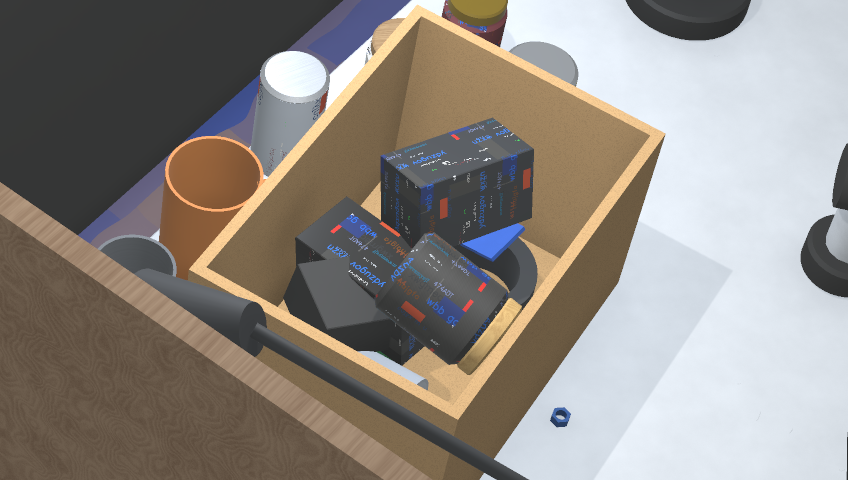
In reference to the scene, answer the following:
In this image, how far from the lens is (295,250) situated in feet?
7.779

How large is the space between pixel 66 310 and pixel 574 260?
0.628 meters

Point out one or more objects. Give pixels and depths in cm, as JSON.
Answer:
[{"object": "box", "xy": [458, 184], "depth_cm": 224.8}, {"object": "can", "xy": [287, 104], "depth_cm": 241.9}]

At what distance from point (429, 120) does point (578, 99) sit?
0.185 metres

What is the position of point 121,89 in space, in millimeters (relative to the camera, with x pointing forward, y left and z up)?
(3076, 359, 179)

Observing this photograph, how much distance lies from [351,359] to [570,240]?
0.415 metres

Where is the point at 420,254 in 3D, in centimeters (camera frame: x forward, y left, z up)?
(216.5, 0.3, -1.2)

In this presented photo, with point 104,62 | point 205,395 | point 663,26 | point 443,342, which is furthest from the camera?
point 104,62

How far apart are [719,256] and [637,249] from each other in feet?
0.267

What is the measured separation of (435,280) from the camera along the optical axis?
216.2cm

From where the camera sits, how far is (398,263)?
7.422 ft

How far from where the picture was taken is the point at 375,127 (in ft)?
7.911

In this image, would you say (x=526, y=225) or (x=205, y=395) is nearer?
(x=205, y=395)

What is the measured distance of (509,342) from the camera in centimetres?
214.8

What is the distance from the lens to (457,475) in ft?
7.263

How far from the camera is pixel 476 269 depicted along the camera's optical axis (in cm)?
218.7

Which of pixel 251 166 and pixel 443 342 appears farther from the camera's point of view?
pixel 251 166

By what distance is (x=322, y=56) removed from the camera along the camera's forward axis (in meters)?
3.446
